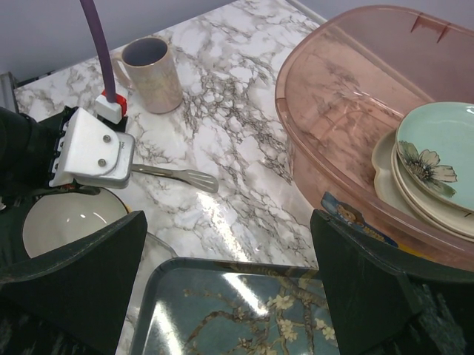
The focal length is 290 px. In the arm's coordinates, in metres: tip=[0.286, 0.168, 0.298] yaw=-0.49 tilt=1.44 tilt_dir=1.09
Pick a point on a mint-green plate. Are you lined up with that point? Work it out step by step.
Mint-green plate: at (435, 134)
Spot straight below the gripper: (245, 307)
Gap right in the picture ≈ 0.291 m
Gap up in the picture ≈ 0.222 m
Picture right, in the arm's axes = (cos(yaw), sin(yaw)) = (cos(-0.49), sin(-0.49)) = (0.882, -0.471)
Picture up, in the arm's axes = (-sin(yaw), cos(yaw)) = (0.471, 0.882)
Move = gap right × picture right + gap up × picture up = 0.291 × (0.882, -0.471) + 0.222 × (0.471, 0.882) = (0.361, 0.059) m
Goal = tip + move = (0.286, 0.168) + (0.361, 0.059) = (0.647, 0.227) m
Length of the move = √(0.361² + 0.059²) = 0.366 m
Lined up (within 0.02 m)? 0.366 ≥ 0.02, so no
